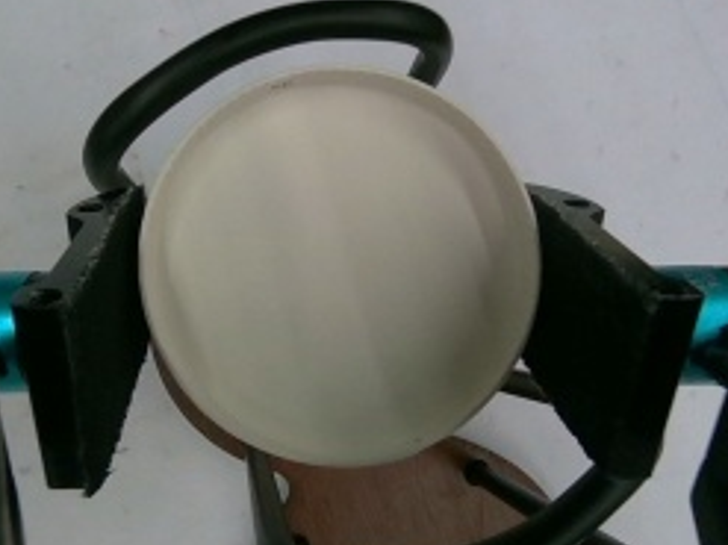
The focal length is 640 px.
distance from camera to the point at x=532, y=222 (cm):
9.8
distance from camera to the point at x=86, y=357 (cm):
7.5
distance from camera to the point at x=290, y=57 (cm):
23.2
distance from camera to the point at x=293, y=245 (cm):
9.4
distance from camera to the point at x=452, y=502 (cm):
21.5
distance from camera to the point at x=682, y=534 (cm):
24.2
